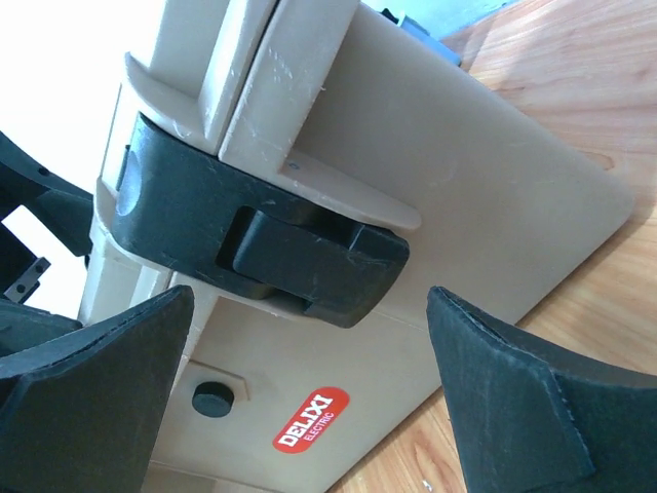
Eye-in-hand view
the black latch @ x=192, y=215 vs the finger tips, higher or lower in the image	Higher.
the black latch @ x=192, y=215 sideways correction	Left 39 mm.
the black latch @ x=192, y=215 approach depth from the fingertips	14 mm.
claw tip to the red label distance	125 mm.
